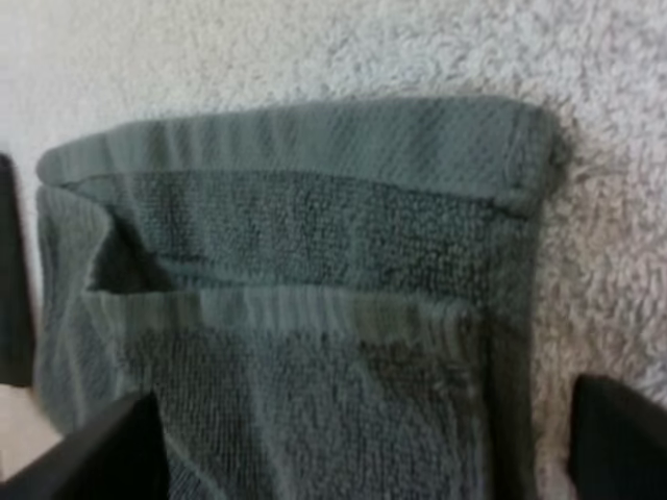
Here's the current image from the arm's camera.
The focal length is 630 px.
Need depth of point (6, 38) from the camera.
About 317 millimeters.
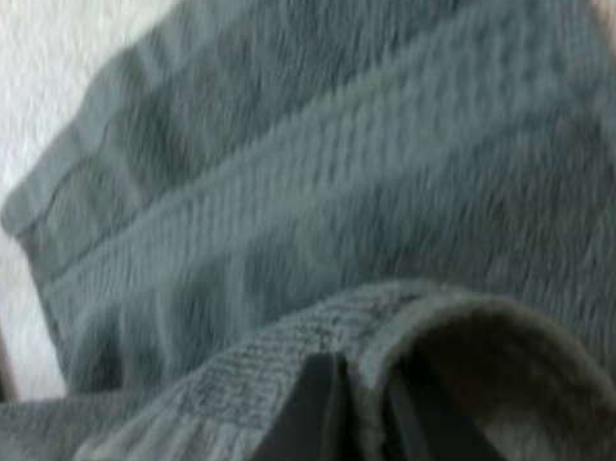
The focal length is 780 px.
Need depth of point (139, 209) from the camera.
About 277 millimeters.
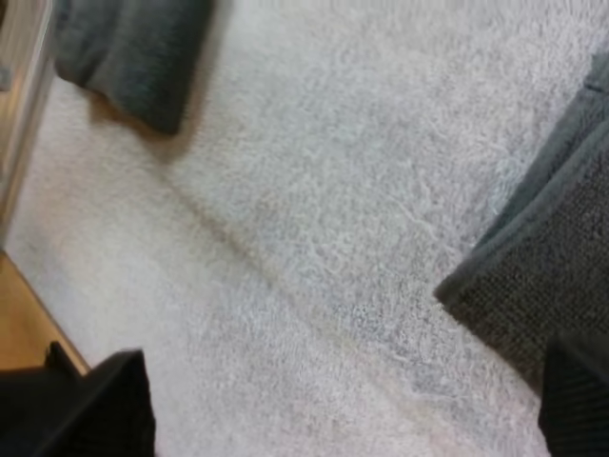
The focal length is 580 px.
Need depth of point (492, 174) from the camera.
About 238 millimeters.
